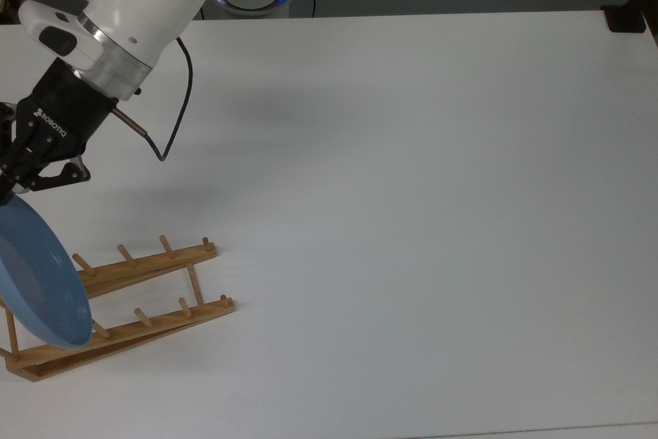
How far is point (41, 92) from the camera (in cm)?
55.7
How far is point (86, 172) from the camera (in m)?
0.605
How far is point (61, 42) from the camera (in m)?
0.521
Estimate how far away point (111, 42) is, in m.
0.538
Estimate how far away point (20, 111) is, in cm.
58.4
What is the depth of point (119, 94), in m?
0.572
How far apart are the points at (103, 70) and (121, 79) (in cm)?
2.0
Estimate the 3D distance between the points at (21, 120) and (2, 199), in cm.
9.1
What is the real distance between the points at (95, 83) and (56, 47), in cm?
5.4
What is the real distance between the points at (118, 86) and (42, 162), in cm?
12.4
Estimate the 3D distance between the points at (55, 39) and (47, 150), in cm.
12.1
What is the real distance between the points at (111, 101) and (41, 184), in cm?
11.8
